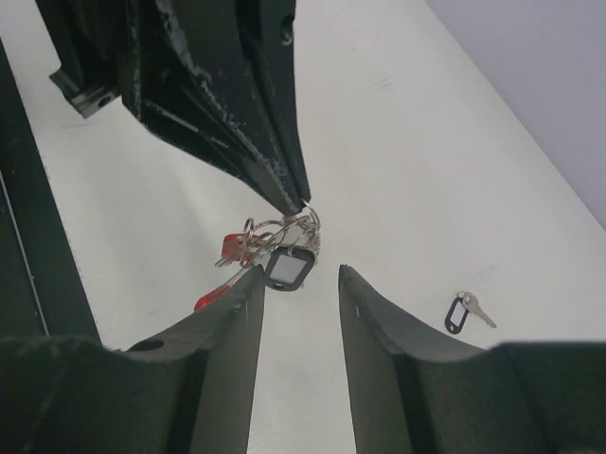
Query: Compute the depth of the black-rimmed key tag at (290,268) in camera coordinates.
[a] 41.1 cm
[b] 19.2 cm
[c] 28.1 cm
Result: b
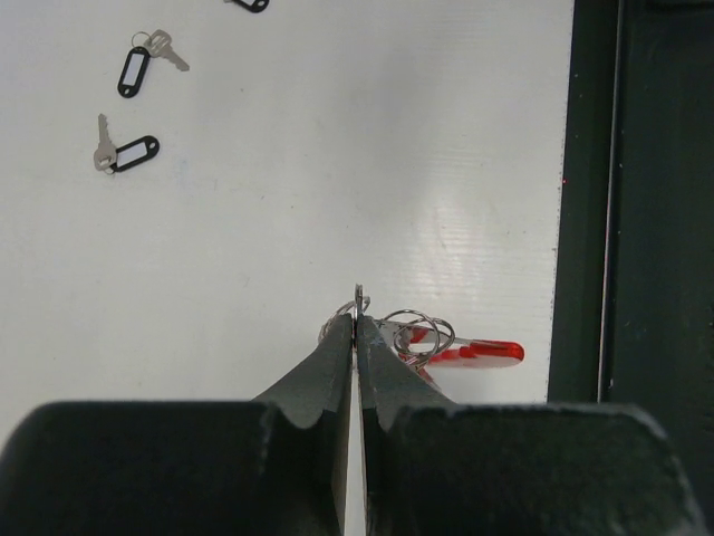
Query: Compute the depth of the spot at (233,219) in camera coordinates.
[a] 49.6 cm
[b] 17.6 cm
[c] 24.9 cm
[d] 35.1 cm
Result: d
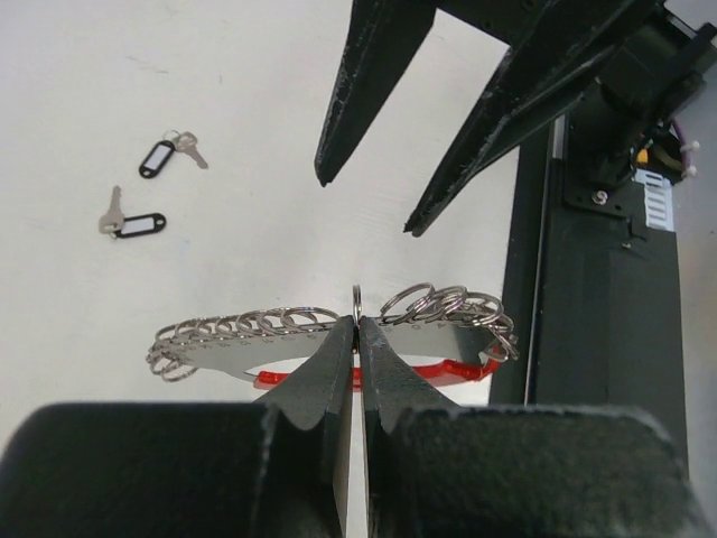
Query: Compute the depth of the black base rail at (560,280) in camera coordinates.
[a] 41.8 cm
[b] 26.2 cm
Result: a
